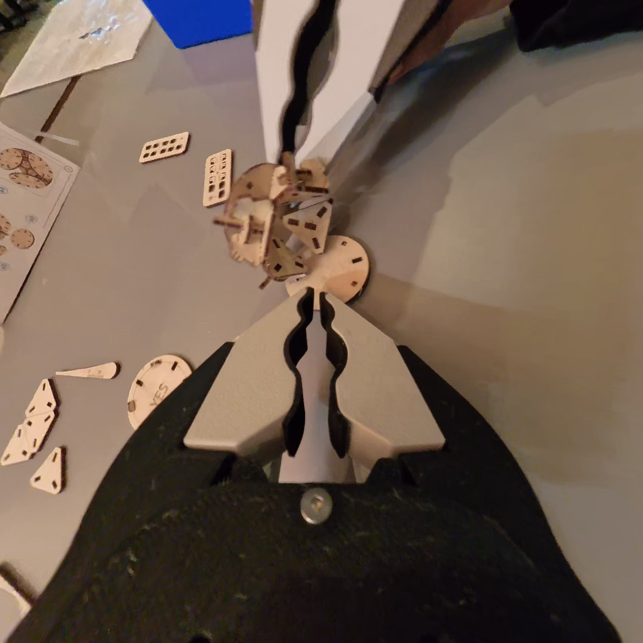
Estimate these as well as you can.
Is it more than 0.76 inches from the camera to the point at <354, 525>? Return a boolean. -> True
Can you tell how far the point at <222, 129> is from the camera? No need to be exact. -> 0.25 meters.
